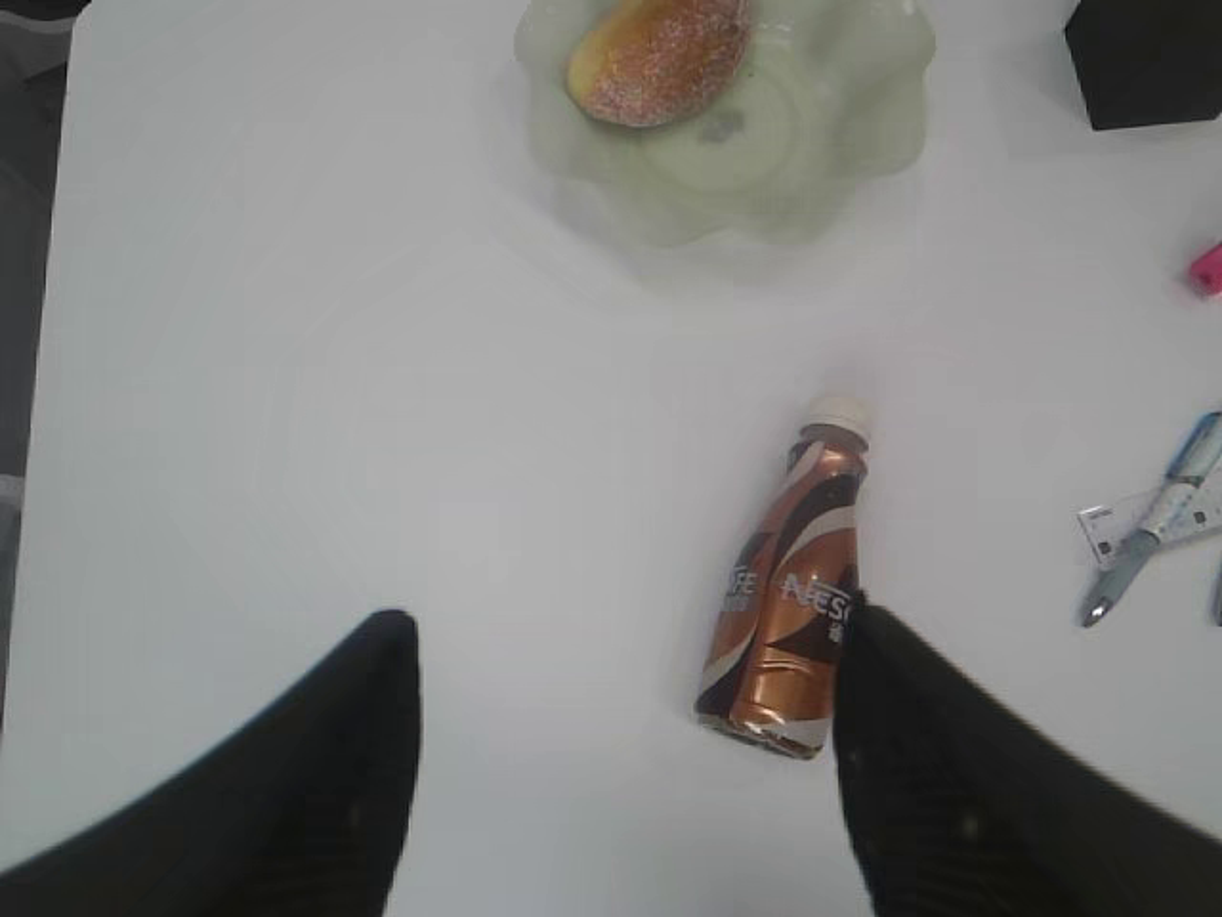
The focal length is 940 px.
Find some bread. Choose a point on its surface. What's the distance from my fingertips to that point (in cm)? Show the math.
Where the fingertips would meet: at (630, 675), depth ≈ 12.0 cm
Bread: at (659, 58), depth ≈ 48.8 cm
Ahead = object depth - fingertip depth = 48.8 - 12.0 = 36.8 cm
Right of the fingertips ≈ 2.2 cm
Down from the fingertips ≈ -22.3 cm
Distance = √(ahead² + right² + down²) = √(36.8² + 2.2² + (-22.3)²) = 43.1 cm
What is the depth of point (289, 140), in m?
0.544
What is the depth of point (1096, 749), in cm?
43.3
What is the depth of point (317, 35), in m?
0.566
